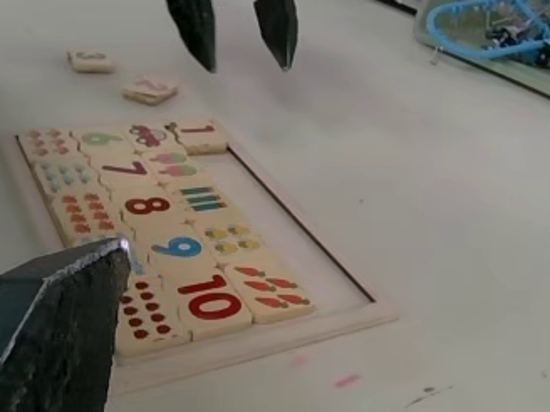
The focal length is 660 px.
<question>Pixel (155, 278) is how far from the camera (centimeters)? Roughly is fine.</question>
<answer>27 centimeters</answer>
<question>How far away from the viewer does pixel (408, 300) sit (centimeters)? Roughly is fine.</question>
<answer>29 centimeters</answer>
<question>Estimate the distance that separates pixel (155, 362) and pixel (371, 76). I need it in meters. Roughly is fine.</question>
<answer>0.37 meters</answer>
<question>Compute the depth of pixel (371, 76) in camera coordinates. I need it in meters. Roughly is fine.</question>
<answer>0.55 meters</answer>
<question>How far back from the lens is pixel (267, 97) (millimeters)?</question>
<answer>468 millimeters</answer>
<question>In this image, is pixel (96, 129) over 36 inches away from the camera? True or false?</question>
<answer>False</answer>
